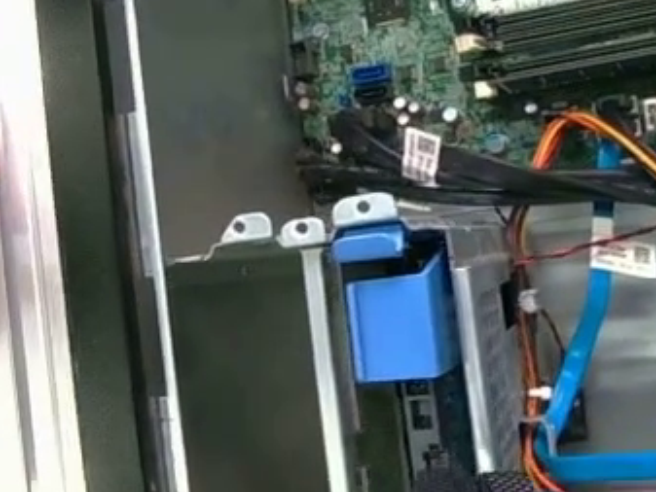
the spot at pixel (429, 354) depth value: 194 mm
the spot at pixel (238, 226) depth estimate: 214 mm
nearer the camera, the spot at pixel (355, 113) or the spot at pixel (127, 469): the spot at pixel (127, 469)
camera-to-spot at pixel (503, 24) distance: 314 mm
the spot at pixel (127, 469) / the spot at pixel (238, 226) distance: 69 mm
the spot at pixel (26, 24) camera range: 446 mm
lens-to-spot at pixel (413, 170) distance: 270 mm
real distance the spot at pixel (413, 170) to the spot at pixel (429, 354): 93 mm
